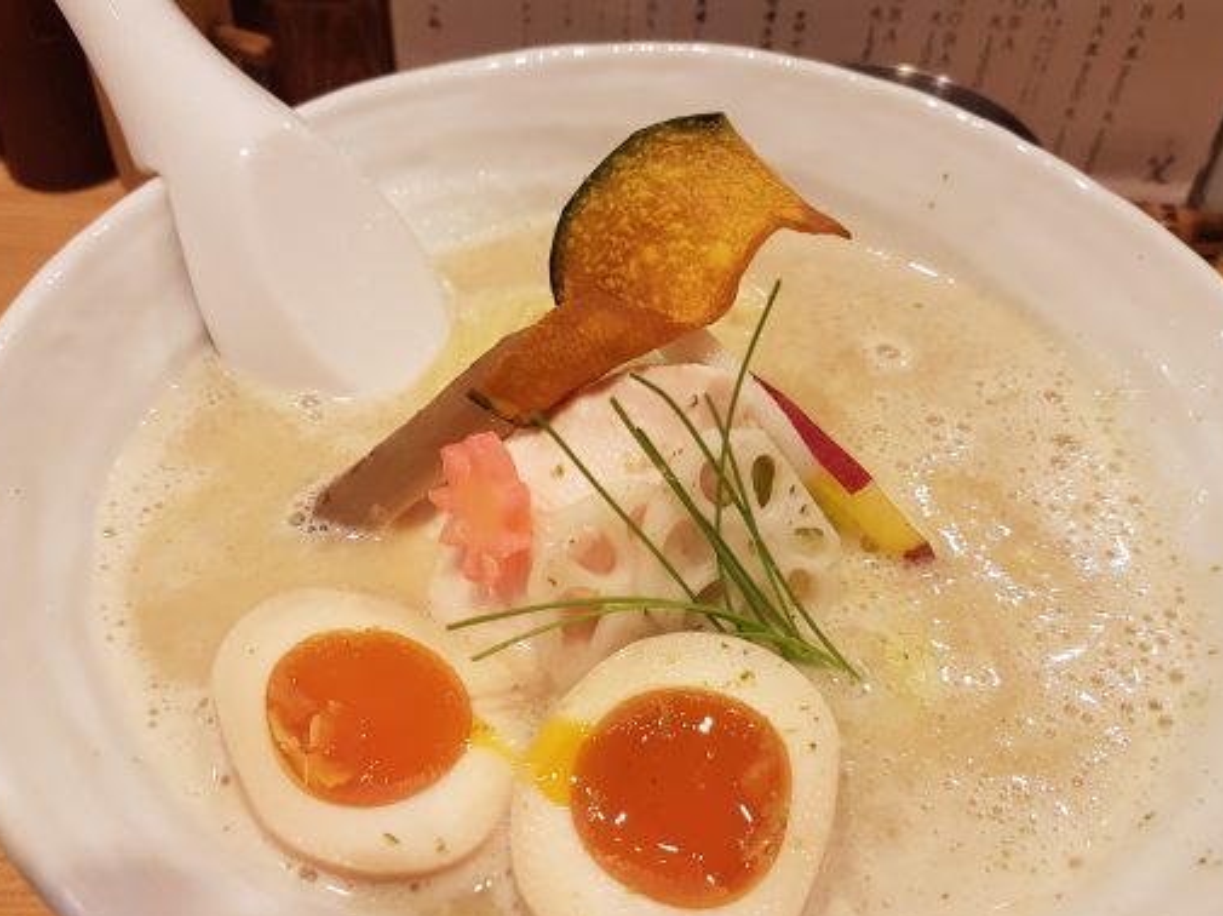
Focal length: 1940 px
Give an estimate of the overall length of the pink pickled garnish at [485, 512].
Around 1.0 in, longest side.
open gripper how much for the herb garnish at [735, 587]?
Approximately 1.9 in.
